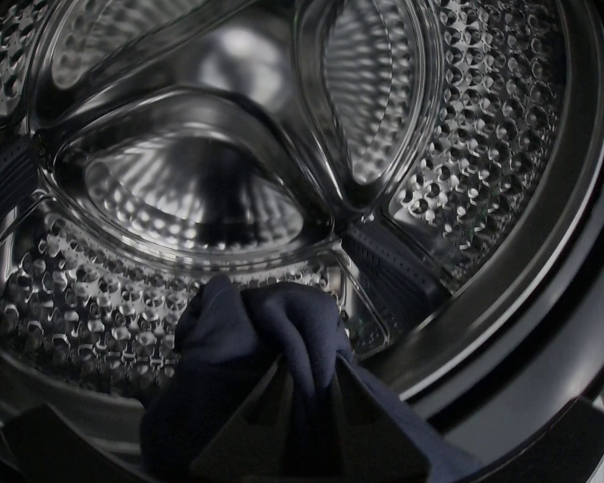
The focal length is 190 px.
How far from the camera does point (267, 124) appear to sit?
0.589 feet

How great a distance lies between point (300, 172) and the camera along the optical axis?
0.745 feet

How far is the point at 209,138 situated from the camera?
0.173 meters

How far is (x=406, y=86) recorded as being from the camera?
19.5cm

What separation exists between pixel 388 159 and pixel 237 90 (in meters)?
0.217

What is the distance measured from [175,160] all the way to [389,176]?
0.919 feet

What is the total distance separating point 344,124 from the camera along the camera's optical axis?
20.4cm

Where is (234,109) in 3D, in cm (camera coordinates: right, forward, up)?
(-6.5, 16.1, 12.8)

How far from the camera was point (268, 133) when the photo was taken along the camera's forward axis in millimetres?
186

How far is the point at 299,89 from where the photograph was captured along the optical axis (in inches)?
6.30

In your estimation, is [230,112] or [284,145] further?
[284,145]

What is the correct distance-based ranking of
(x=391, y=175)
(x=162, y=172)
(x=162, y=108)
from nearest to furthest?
(x=162, y=108)
(x=162, y=172)
(x=391, y=175)

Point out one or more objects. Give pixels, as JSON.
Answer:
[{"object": "navy garment", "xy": [269, 324]}, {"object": "drum", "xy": [172, 188]}]

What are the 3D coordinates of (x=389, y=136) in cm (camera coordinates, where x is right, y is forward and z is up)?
(12.1, 23.7, 14.8)

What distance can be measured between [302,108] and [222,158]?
0.098m

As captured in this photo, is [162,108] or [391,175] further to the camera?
[391,175]

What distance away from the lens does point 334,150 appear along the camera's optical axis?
0.721 ft

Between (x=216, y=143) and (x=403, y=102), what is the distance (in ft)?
0.785
